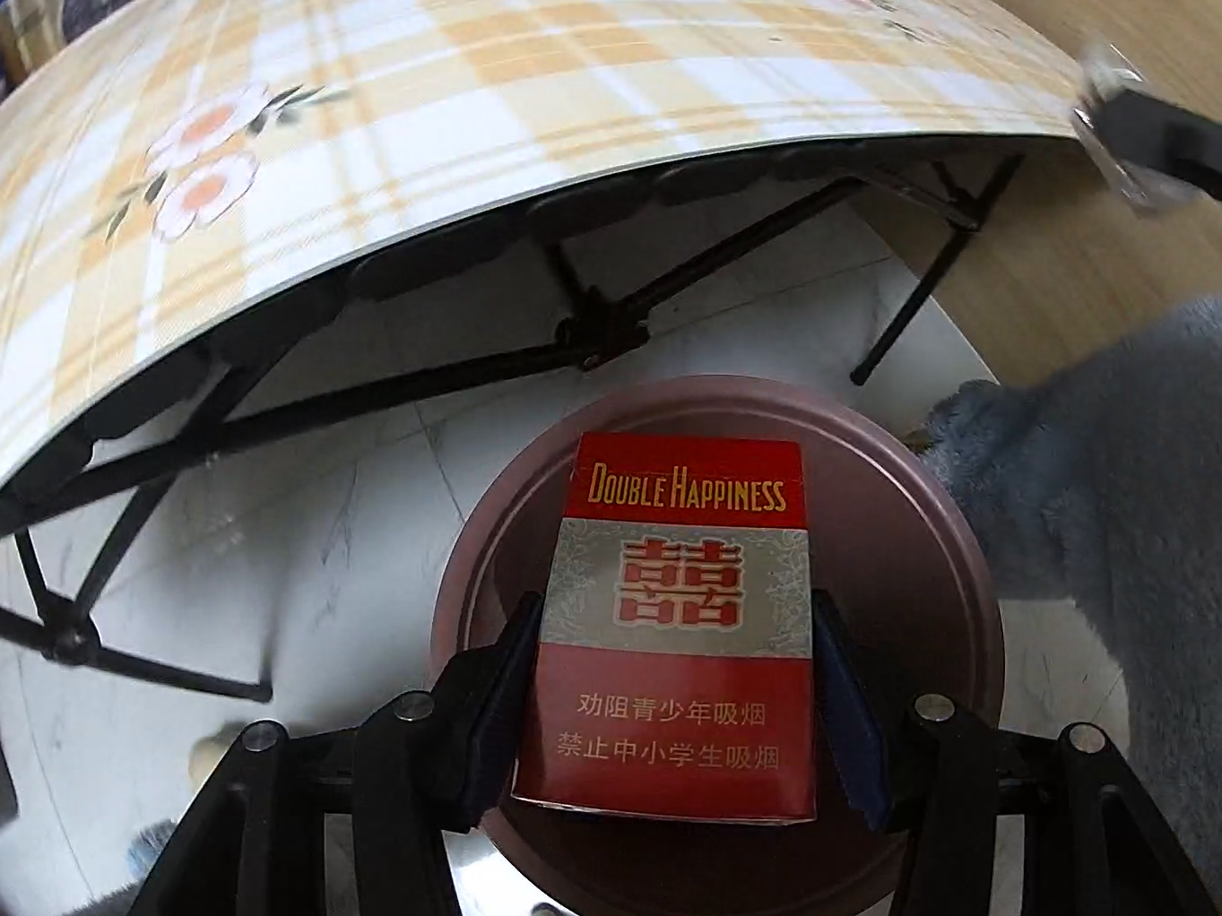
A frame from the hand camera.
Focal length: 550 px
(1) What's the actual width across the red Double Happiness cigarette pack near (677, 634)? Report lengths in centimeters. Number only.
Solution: 5.3
